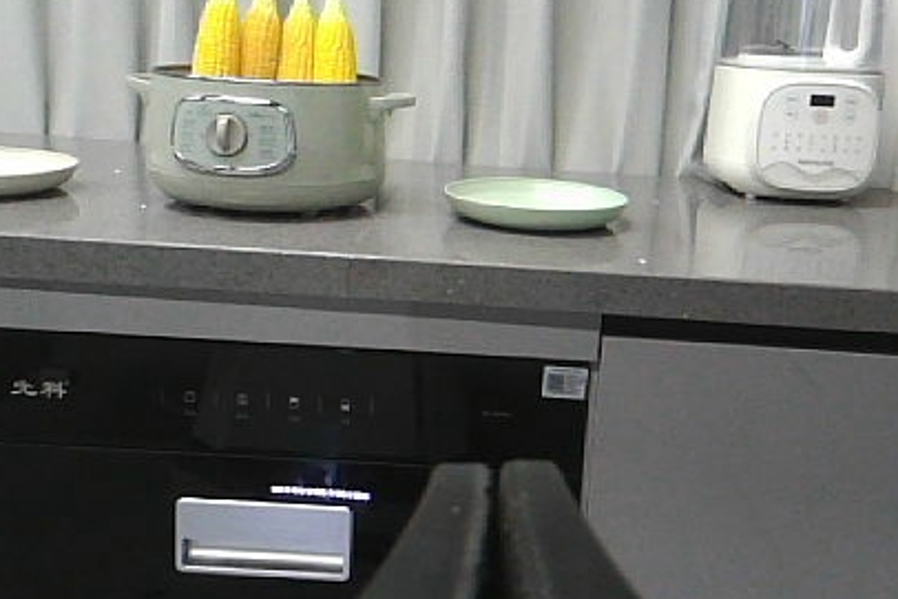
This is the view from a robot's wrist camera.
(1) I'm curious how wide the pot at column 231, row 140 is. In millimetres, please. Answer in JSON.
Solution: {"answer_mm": 124}
